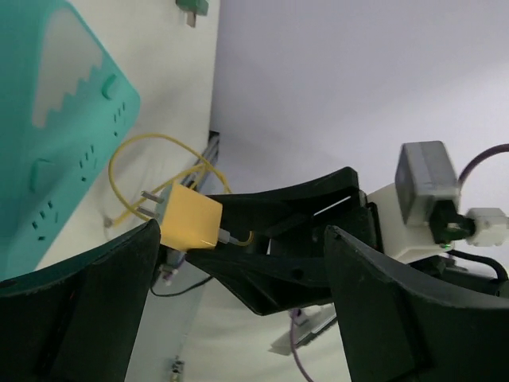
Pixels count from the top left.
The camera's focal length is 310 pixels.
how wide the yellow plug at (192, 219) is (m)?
Just about 0.042 metres.
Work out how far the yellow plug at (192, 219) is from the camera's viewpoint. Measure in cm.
I'd say 21.4 centimetres.
